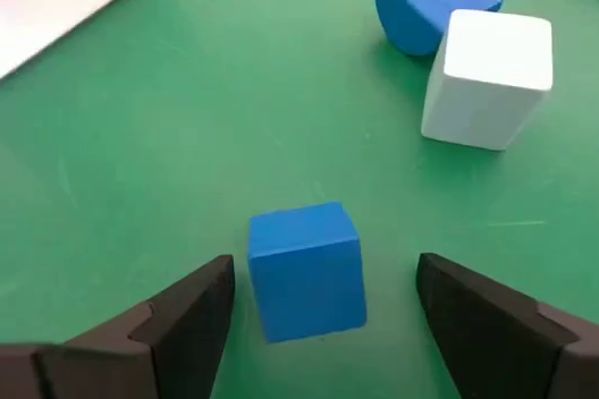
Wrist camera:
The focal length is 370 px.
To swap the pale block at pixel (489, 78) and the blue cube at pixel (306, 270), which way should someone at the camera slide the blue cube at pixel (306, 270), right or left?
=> right
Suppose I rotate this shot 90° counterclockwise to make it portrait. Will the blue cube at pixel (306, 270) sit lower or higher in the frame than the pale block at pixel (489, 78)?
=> lower
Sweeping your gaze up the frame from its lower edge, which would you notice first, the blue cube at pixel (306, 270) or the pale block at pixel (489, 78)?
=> the blue cube
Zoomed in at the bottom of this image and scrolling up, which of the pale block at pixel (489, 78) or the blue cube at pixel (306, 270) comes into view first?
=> the blue cube
